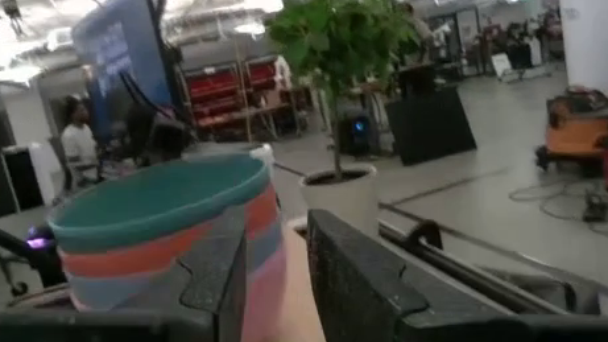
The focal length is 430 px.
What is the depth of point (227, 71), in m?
5.538
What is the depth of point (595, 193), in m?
2.804
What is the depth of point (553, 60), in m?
5.368
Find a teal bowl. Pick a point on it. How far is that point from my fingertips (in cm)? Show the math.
Where the fingertips would meet: pixel (282, 221), depth ≈ 10.9 cm
Teal bowl: pixel (103, 214), depth ≈ 32.7 cm
Forward = object depth - fingertip depth = 32.7 - 10.9 = 21.8 cm
Right of the fingertips ≈ -11.7 cm
Down from the fingertips ≈ 3.2 cm
Straight-line distance = √(forward² + right² + down²) = √(21.8² + (-11.7)² + 3.2²) = 24.9 cm
